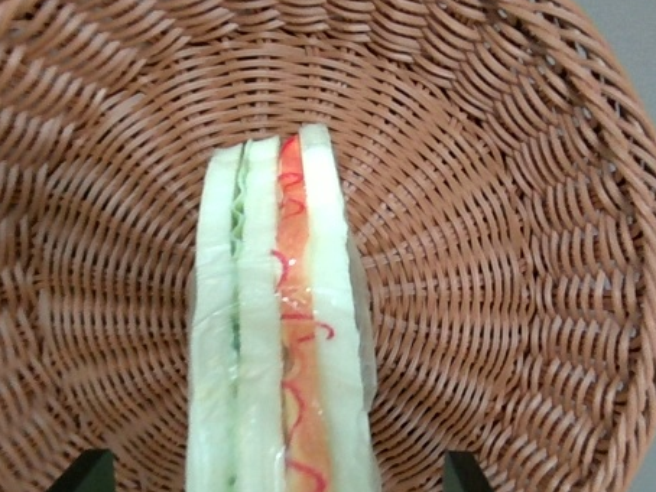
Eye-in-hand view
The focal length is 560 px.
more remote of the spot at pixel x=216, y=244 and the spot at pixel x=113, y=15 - the spot at pixel x=113, y=15
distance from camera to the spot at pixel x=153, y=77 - 22.9 centimetres
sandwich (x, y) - x=281, y=388
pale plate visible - 0
